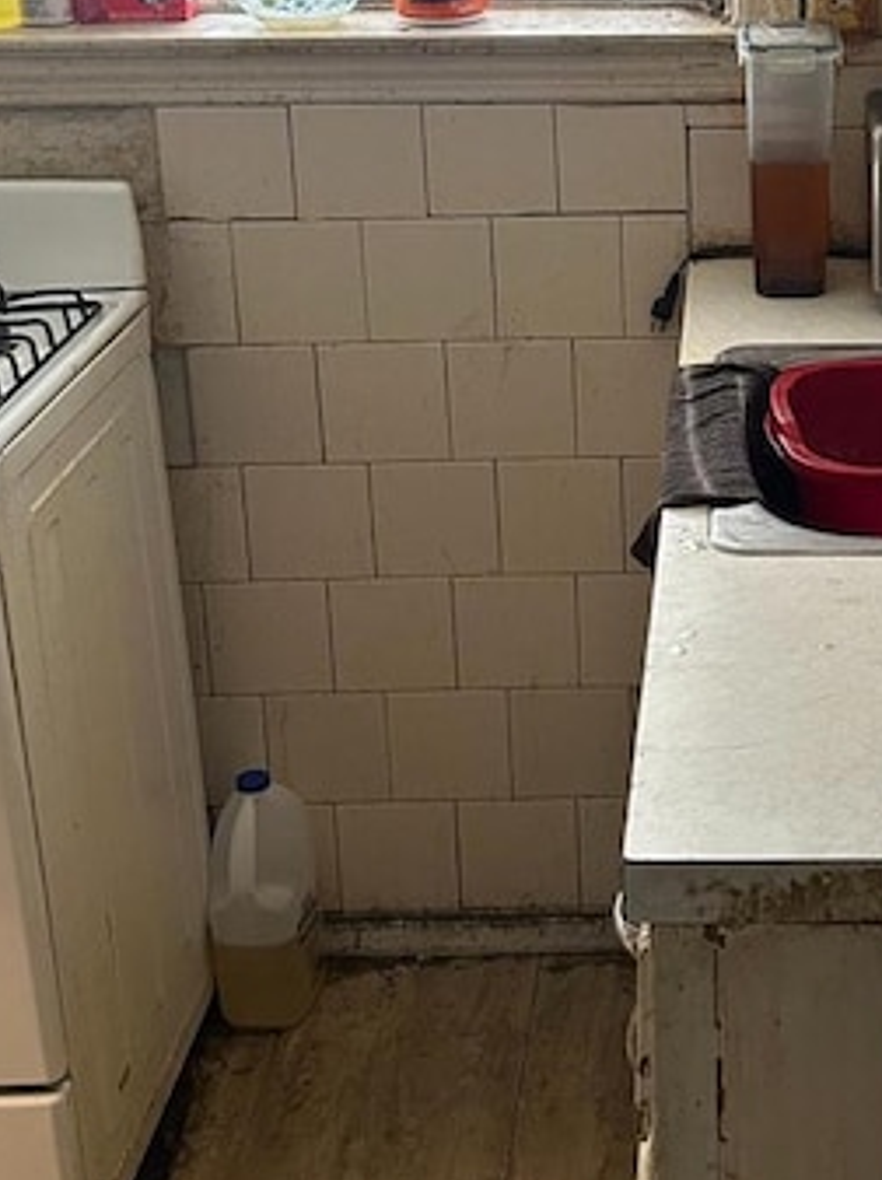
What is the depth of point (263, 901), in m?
2.699
